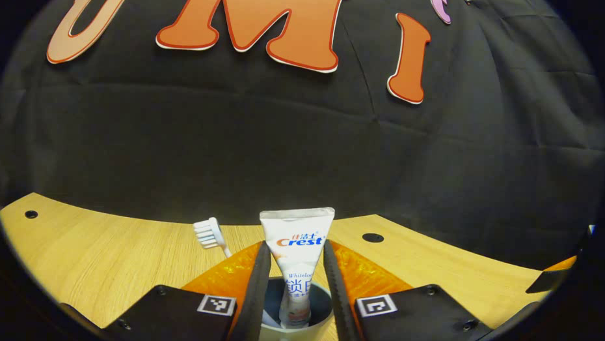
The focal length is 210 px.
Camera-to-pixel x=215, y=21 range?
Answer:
Roughly 28.0 cm.
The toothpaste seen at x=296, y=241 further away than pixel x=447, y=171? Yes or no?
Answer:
no
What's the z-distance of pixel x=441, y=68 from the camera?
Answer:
54.4 cm.
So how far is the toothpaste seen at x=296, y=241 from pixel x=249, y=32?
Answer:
Best guess: 41.6 cm.
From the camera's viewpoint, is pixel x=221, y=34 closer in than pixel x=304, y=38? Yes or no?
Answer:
yes
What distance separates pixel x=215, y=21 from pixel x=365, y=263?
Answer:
Somewhere around 47.3 cm.
